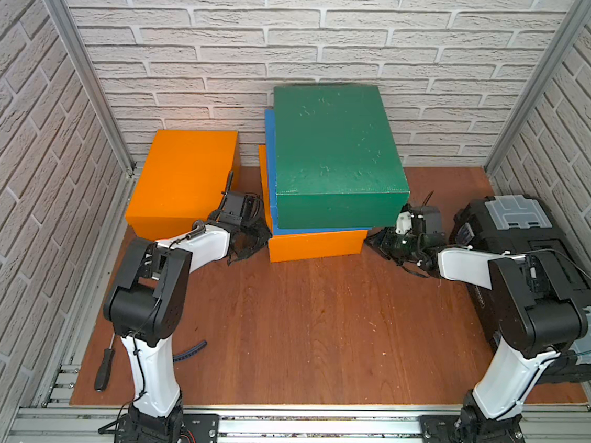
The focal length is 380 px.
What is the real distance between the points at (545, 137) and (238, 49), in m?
0.84
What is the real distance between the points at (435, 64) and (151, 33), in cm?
73.2
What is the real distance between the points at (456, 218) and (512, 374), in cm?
47.3
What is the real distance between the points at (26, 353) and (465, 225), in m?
1.03
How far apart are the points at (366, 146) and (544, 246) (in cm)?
46.1
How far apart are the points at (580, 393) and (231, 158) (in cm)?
101.0
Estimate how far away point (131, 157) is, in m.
1.23
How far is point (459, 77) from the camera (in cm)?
103.6
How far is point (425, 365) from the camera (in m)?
0.85
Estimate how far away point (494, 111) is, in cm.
112.2
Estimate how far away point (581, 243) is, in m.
0.88
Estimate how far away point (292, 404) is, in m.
0.80
